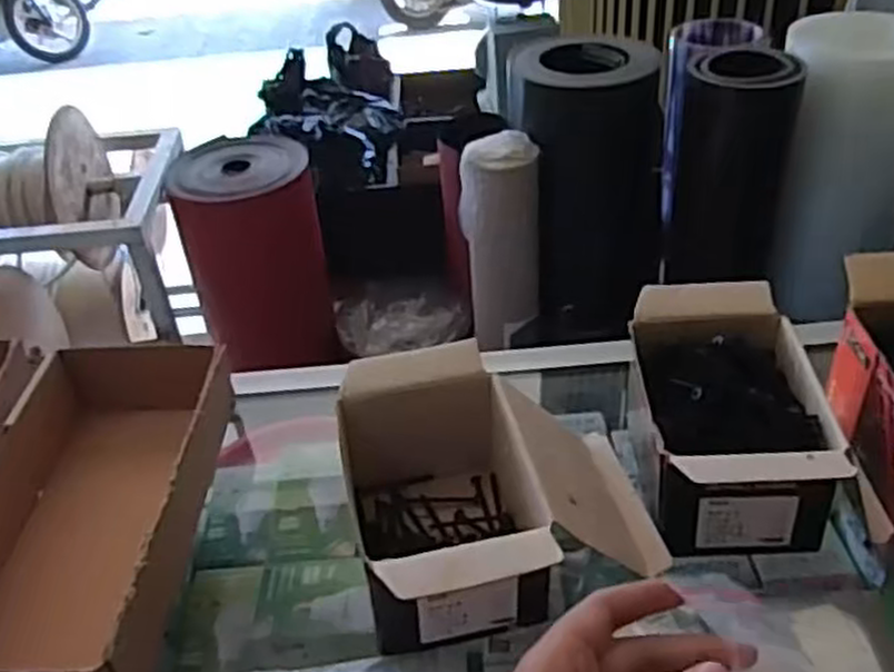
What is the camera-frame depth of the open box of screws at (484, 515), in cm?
45.4
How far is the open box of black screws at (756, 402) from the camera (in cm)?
48.5
